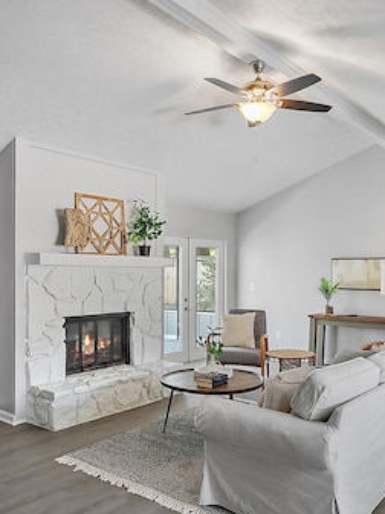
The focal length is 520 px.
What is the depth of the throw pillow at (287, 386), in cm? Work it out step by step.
Edges: (308, 365), (282, 412)
True size ~ 29.8 cm
Size in the image = sqrt((308 - 282)**2 + (412 - 365)**2) = 54 px
Distance = focal length * true size / size in the image = 520 * 29.8 / 54 = 287.0 cm
